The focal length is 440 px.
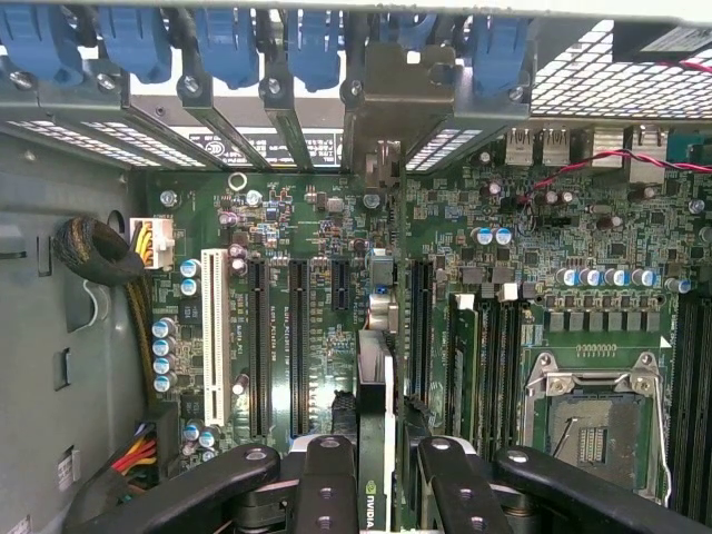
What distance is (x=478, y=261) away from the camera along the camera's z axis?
22.6 centimetres

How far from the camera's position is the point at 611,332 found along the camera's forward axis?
0.756 ft

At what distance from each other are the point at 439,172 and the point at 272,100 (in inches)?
4.98

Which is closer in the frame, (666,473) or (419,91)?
(419,91)

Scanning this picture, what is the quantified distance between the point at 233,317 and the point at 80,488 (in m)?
0.093

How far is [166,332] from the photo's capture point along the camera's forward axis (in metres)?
0.214

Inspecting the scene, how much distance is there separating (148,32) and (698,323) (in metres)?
0.277

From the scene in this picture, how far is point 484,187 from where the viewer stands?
22.0cm

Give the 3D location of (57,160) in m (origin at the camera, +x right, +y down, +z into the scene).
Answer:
(-0.108, -0.041, 0.157)

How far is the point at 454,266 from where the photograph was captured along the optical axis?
0.738ft

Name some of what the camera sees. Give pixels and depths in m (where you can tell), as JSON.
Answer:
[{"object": "motherboard", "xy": [322, 223], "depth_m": 0.221}, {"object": "gpu", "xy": [375, 389]}]

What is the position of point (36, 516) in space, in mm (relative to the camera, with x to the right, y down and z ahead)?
(-109, 84, 148)

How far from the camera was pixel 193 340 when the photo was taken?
222 mm

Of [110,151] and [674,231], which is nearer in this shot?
[110,151]

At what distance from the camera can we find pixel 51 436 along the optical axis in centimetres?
15.6

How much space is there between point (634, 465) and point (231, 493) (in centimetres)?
23.9

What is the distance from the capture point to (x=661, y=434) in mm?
235
